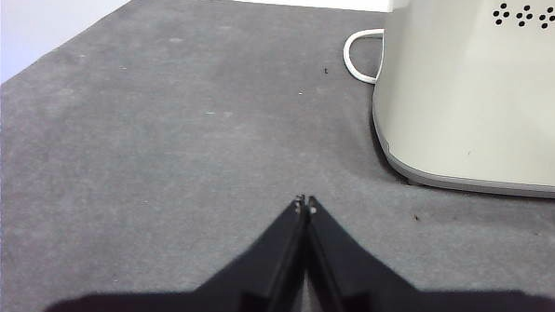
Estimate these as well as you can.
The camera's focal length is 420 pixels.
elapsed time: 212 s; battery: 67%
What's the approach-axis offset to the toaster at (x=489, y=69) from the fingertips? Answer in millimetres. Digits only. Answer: 148
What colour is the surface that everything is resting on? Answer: The surface is dark grey.
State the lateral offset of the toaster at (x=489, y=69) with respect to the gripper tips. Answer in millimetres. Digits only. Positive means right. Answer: +116
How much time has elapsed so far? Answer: So far, 212 seconds have elapsed.
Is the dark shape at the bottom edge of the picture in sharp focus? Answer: No, it's blurry.
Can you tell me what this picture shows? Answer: A cream-coloured appliance-like object with rounded corners and small dark holes sits on a flat surface with a pale cord or loop beside it, while a dark, blurry gripper pokes in from the bottom.
